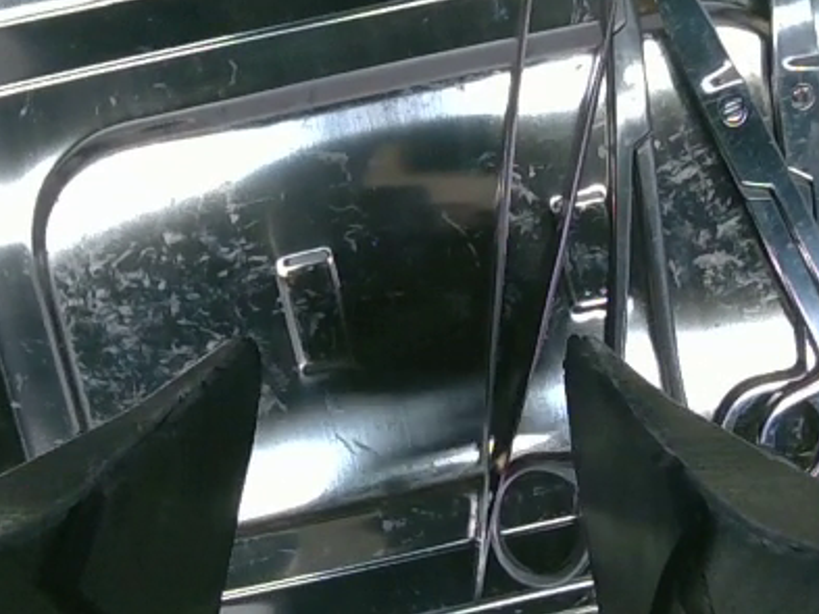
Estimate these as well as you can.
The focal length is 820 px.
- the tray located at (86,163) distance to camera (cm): 16.9
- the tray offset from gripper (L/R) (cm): 6.9 left
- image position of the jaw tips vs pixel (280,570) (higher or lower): higher
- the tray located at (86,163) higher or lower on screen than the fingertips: higher
